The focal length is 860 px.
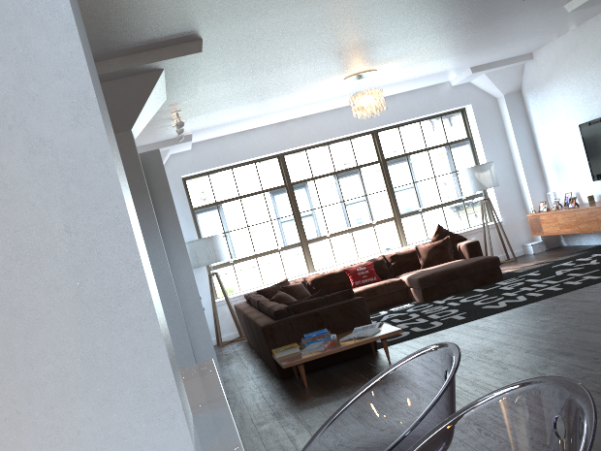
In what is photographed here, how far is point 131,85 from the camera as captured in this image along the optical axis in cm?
715

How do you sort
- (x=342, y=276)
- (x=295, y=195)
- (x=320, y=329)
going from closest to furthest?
1. (x=320, y=329)
2. (x=342, y=276)
3. (x=295, y=195)

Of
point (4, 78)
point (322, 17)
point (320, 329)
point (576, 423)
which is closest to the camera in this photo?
point (576, 423)

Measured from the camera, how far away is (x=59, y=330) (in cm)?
227

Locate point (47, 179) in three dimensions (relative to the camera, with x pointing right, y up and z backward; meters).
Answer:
(-0.65, 0.12, -2.28)

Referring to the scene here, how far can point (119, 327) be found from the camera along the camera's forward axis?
7.50 ft

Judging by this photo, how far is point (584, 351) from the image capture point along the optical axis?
5948mm

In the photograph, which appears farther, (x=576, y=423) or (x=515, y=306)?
(x=515, y=306)

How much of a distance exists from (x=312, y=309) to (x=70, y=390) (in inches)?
246

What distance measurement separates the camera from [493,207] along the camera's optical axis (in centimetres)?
1381

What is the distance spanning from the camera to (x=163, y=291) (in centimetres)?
743

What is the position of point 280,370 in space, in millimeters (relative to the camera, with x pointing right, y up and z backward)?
(-187, -1392, -8240)

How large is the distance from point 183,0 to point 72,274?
12.4ft

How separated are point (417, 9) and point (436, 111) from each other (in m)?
5.93

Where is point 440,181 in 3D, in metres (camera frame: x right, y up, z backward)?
(2.28, 0.71, -13.87)

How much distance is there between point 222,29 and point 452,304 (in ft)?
16.1

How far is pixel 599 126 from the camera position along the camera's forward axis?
11.2m

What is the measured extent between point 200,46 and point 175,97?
171cm

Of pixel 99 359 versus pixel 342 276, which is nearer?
pixel 99 359

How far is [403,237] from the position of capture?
13.7 meters

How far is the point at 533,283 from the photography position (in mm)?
9995

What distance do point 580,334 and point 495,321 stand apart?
165 centimetres

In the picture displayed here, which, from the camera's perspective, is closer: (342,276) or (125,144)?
(125,144)
